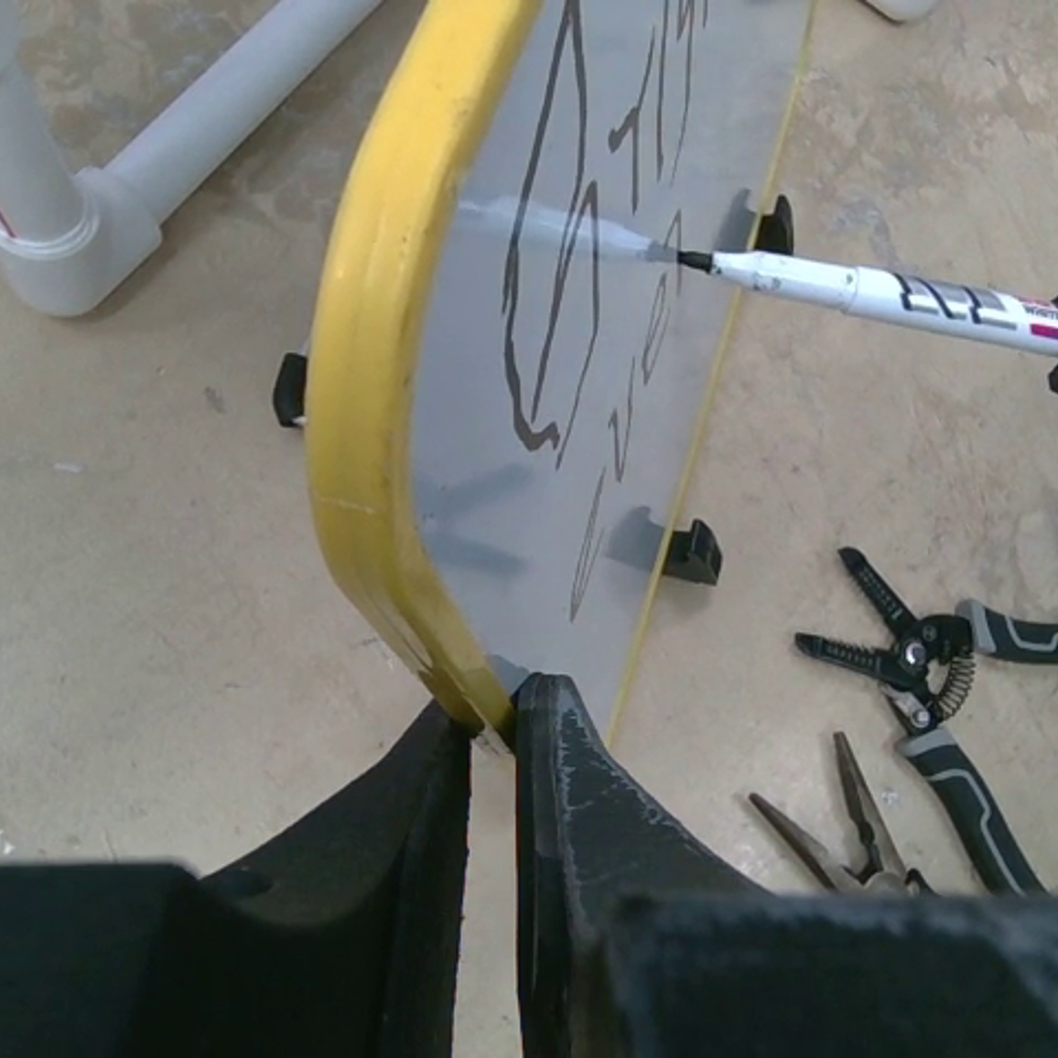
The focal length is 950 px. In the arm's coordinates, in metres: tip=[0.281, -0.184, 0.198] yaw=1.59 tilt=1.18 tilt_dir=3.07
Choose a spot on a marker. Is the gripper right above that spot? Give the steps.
Marker: at (933, 307)
Where the gripper would land: (418, 781)
Error right in the image ≈ 0.084 m
Error up in the image ≈ 0.078 m
Image right, in the arm's axes = (cos(yaw), sin(yaw)) = (cos(1.59), sin(1.59)) = (-0.019, 1.000)
Image up, in the arm's axes = (-sin(yaw), cos(yaw)) = (-1.000, -0.019)
Move = error right × image right + error up × image up = 0.084 × (-0.019, 1.000) + 0.078 × (-1.000, -0.019) = (-0.080, 0.083) m
New position = tip + move = (0.281, -0.184) + (-0.080, 0.083) = (0.201, -0.101) m
Distance to move = √((-0.080)² + 0.083²) = 0.115 m
Lined up (within 0.02 m)? 0.115 ≥ 0.02, so no
